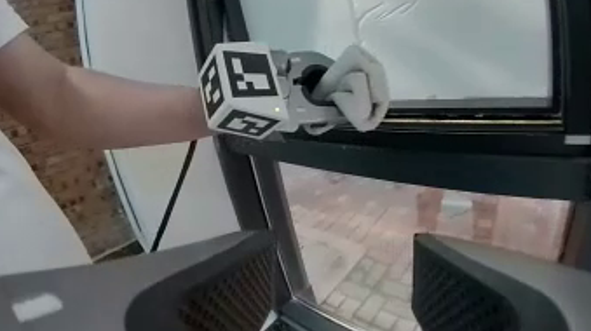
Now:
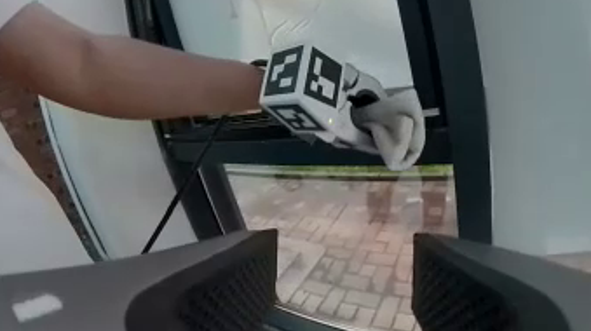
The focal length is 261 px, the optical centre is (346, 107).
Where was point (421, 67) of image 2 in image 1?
[582, 80]
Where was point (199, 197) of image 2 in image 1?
[253, 193]
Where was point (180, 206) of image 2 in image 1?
[231, 201]
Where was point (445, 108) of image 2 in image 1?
out of view
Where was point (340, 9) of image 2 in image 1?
out of view
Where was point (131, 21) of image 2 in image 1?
out of view
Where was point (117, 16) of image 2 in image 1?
out of view
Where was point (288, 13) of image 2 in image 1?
out of view
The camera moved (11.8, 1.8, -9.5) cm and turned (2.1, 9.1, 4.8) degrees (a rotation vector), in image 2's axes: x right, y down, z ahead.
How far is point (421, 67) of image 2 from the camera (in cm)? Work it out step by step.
In image 1: (582, 80)
Lens distortion: too large to triangulate
Depth: about 38.2 cm
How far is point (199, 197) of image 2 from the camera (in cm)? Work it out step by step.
In image 1: (253, 193)
Lens distortion: too large to triangulate
Depth: about 83.2 cm
